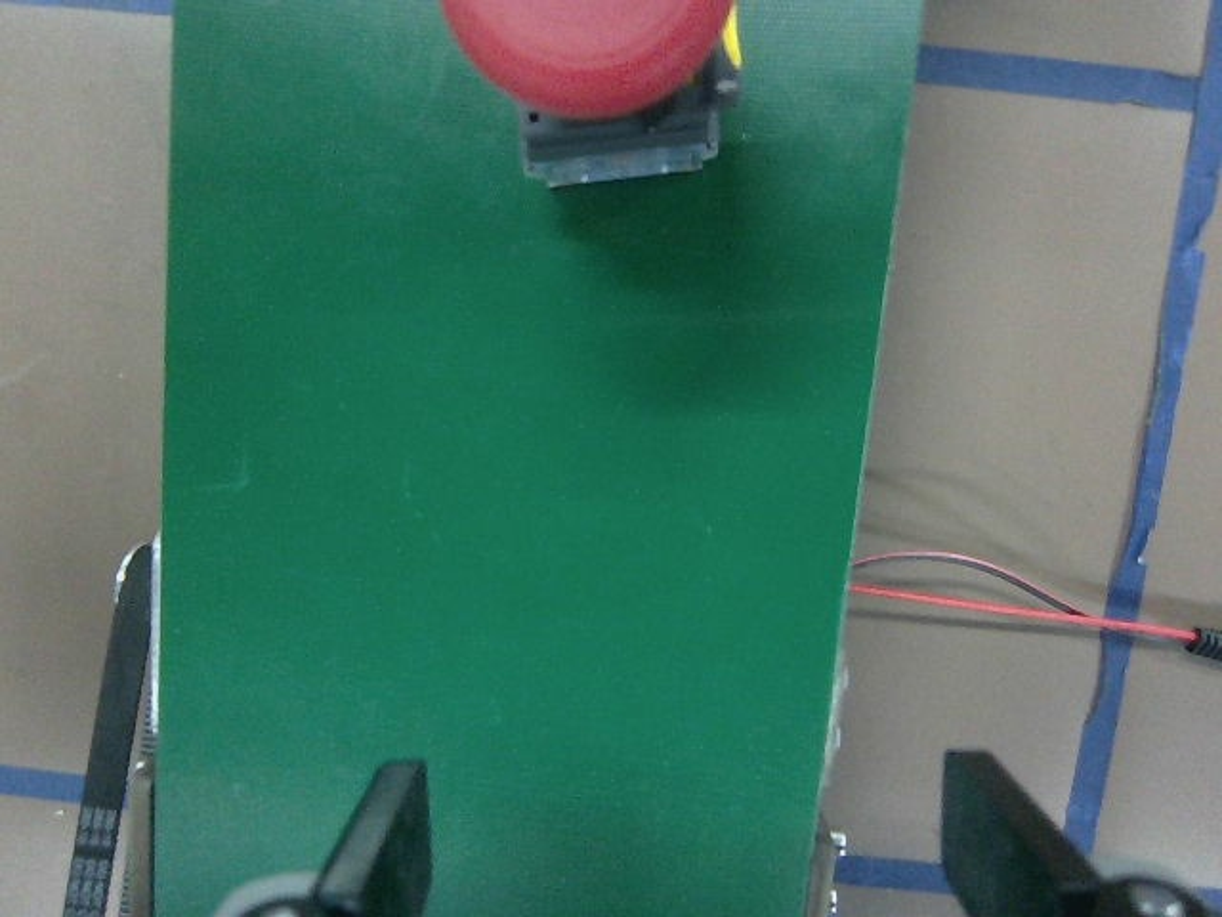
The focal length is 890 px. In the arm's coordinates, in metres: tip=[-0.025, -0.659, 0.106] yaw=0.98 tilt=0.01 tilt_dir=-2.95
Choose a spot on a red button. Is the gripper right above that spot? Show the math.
Red button: at (575, 58)
Where the gripper would land: (671, 708)
Offset right in the picture ≈ -0.014 m
Offset up in the picture ≈ 0.117 m
Picture right, in the arm's axes = (cos(yaw), sin(yaw)) = (cos(0.98), sin(0.98)) = (0.557, 0.830)
Picture up, in the arm's axes = (-sin(yaw), cos(yaw)) = (-0.830, 0.557)
Move = offset right × picture right + offset up × picture up = -0.014 × (0.557, 0.830) + 0.117 × (-0.830, 0.557) = (-0.105, 0.054) m
Target = tip + move = (-0.025, -0.659) + (-0.105, 0.054) = (-0.130, -0.605) m
Length of the move = √((-0.105)² + 0.054²) = 0.118 m
Lined up (within 0.02 m)? 0.118 ≥ 0.02, so no
